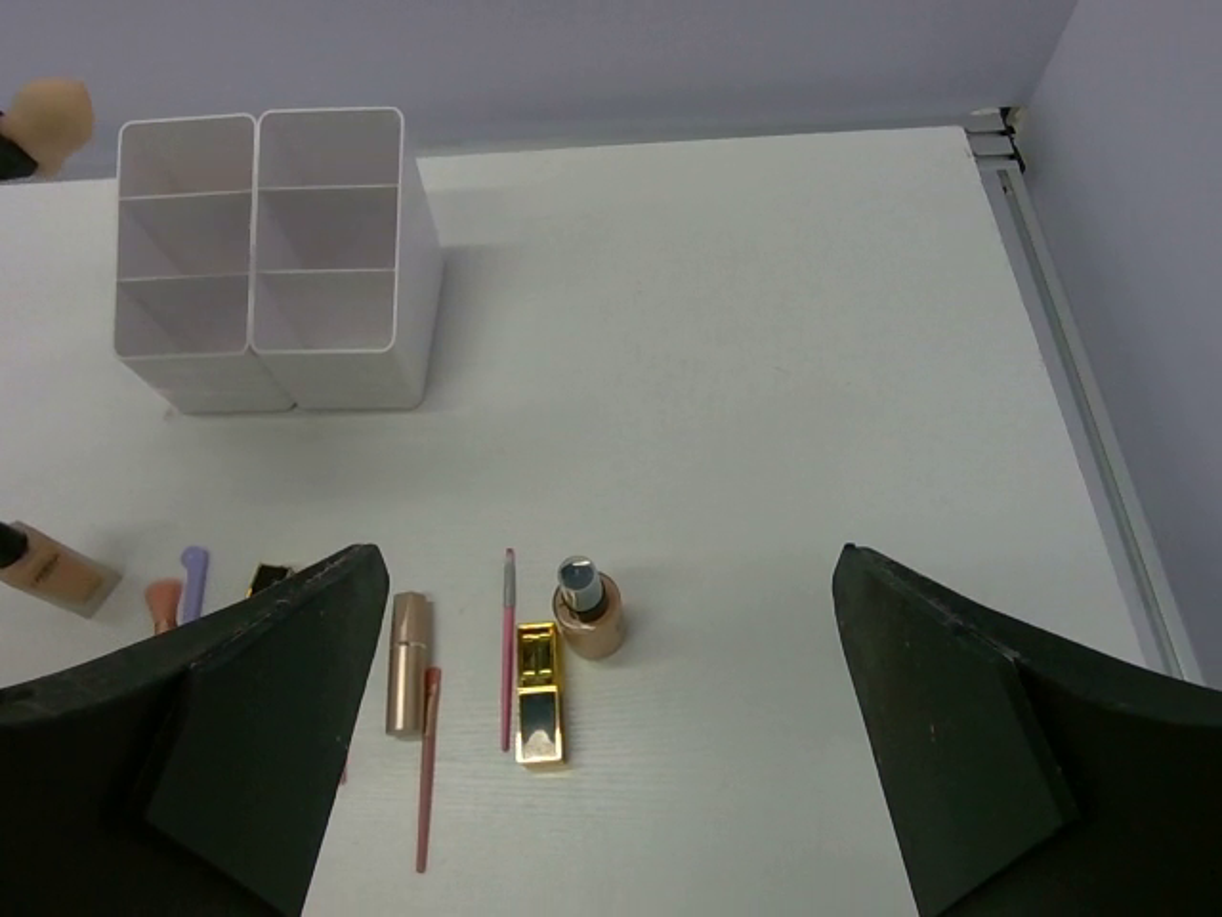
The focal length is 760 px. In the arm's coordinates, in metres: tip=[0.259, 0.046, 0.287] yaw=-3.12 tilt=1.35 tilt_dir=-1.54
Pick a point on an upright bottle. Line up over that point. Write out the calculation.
Upright bottle: pixel (592, 612)
Where the gripper would land: (649, 750)
Error right in the image ≈ -0.025 m
Error up in the image ≈ 0.059 m
Image right, in the arm's axes = (cos(yaw), sin(yaw)) = (cos(-3.12), sin(-3.12)) = (-1.000, -0.022)
Image up, in the arm's axes = (-sin(yaw), cos(yaw)) = (0.022, -1.000)
Move = error right × image right + error up × image up = -0.025 × (-1.000, -0.022) + 0.059 × (0.022, -1.000) = (0.026, -0.058) m
Goal = tip + move = (0.259, 0.046) + (0.026, -0.058) = (0.285, -0.012) m
Length of the move = √(0.026² + (-0.058)²) = 0.064 m
Lined up before moving (within 0.02 m)? 0.064 ≥ 0.02, so no
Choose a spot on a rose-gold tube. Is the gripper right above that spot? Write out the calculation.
Rose-gold tube: pixel (407, 665)
Where the gripper would land: (649, 750)
Error right in the image ≈ -0.136 m
Error up in the image ≈ 0.045 m
Image right, in the arm's axes = (cos(yaw), sin(yaw)) = (cos(-3.12), sin(-3.12)) = (-1.000, -0.022)
Image up, in the arm's axes = (-sin(yaw), cos(yaw)) = (0.022, -1.000)
Move = error right × image right + error up × image up = -0.136 × (-1.000, -0.022) + 0.045 × (0.022, -1.000) = (0.137, -0.042) m
Goal = tip + move = (0.259, 0.046) + (0.137, -0.042) = (0.396, 0.004) m
Length of the move = √(0.137² + (-0.042)²) = 0.143 m
Lined up (within 0.02 m)? 0.143 ≥ 0.02, so no
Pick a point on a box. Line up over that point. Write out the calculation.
Box: pixel (277, 258)
Where the gripper would land: (649, 750)
Error right in the image ≈ -0.236 m
Error up in the image ≈ 0.298 m
Image right, in the arm's axes = (cos(yaw), sin(yaw)) = (cos(-3.12), sin(-3.12)) = (-1.000, -0.022)
Image up, in the arm's axes = (-sin(yaw), cos(yaw)) = (0.022, -1.000)
Move = error right × image right + error up × image up = -0.236 × (-1.000, -0.022) + 0.298 × (0.022, -1.000) = (0.243, -0.293) m
Goal = tip + move = (0.259, 0.046) + (0.243, -0.293) = (0.502, -0.247) m
Length of the move = √(0.243² + (-0.293)²) = 0.381 m
Lined up before moving (within 0.02 m)? 0.381 ≥ 0.02, so no
